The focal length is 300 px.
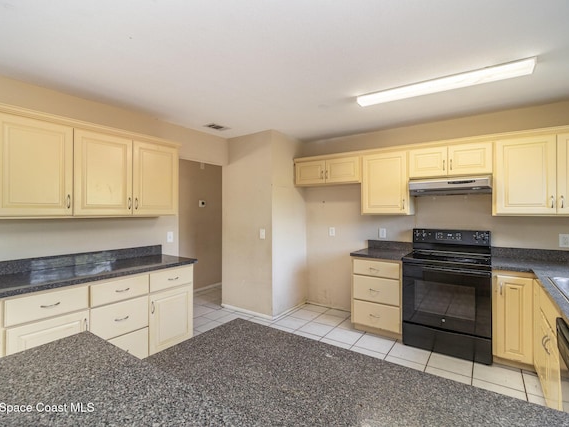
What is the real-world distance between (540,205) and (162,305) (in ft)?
11.3

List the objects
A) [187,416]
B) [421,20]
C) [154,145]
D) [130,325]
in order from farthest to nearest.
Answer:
[154,145], [130,325], [421,20], [187,416]

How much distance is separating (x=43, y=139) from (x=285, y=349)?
231 cm

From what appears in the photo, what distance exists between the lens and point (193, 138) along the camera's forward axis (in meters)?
3.60

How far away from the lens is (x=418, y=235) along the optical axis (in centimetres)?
343

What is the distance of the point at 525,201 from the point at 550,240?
20.7 inches

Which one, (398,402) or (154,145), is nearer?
(398,402)

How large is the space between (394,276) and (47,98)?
354 centimetres

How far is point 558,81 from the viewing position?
2360mm

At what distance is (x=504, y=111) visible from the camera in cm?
303

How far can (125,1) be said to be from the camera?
1.43 meters

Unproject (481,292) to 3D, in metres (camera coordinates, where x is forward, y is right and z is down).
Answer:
(2.64, 1.73, 0.69)

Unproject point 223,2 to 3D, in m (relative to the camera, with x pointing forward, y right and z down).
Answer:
(1.46, -0.30, -1.04)

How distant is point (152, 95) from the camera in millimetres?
2558

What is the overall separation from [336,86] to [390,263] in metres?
1.84

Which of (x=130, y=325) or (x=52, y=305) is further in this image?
(x=130, y=325)

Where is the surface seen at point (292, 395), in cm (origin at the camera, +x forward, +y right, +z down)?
(78, 2, 48)

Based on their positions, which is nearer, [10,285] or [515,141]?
[10,285]

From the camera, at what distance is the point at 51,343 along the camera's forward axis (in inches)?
39.8

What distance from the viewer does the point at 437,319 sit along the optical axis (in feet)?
9.35

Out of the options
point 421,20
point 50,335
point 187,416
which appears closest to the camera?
point 187,416

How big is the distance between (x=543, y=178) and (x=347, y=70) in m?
1.99

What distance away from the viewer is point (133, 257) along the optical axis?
2.97 metres
